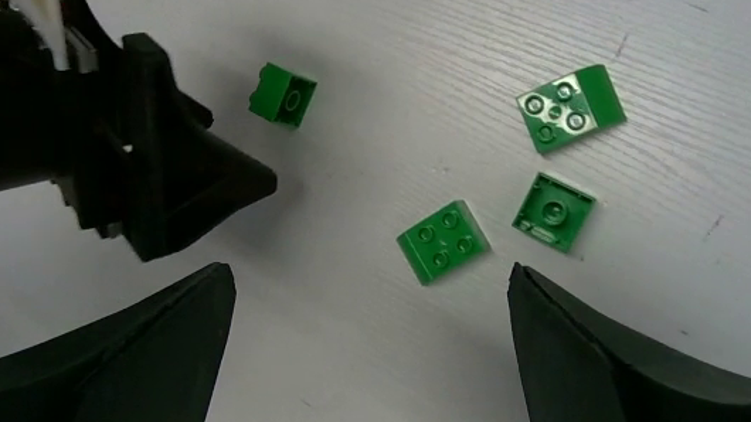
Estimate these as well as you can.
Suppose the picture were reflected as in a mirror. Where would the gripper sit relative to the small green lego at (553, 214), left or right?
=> Right
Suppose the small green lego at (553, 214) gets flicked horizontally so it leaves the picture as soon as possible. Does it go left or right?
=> Right
